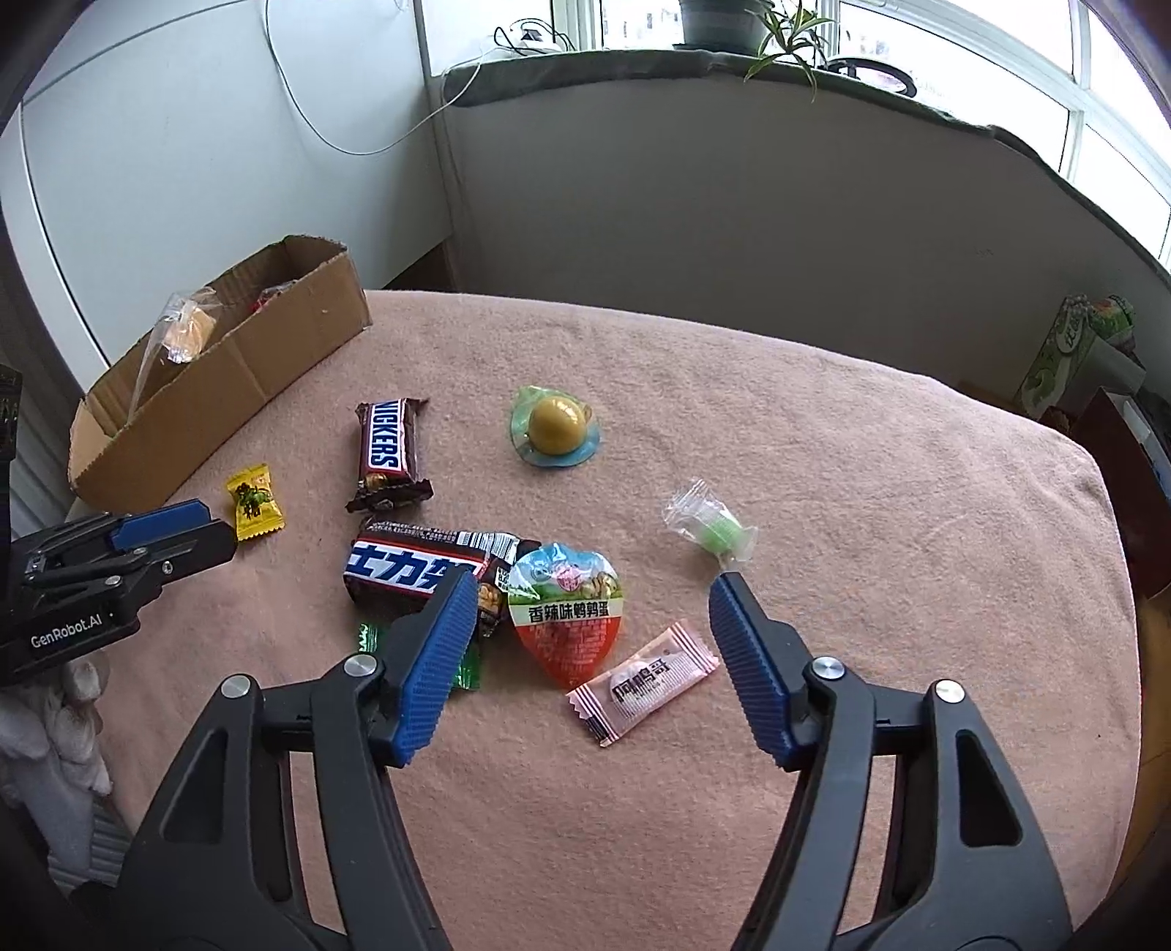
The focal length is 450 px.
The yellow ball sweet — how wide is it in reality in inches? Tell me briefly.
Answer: A grasp on the yellow ball sweet requires a jaw opening of about 1.0 in.
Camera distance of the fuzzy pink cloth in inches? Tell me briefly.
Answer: The fuzzy pink cloth lies at roughly 6.4 in from the camera.
